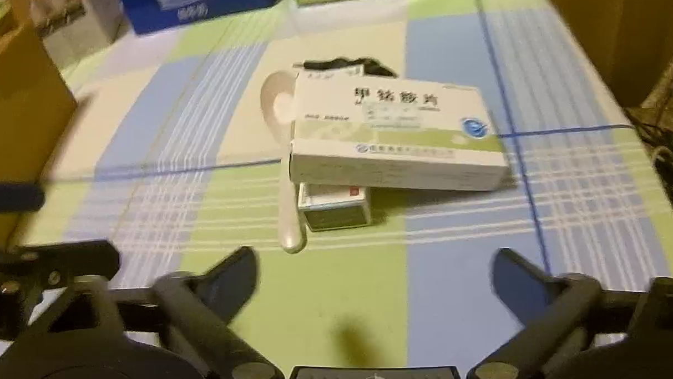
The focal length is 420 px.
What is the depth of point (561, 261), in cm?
20.3
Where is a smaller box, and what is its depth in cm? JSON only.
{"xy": [327, 207], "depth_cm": 23.1}
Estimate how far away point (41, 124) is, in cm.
35.5
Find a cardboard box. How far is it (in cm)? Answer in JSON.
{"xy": [370, 131], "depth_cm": 22.7}
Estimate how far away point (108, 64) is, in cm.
48.7
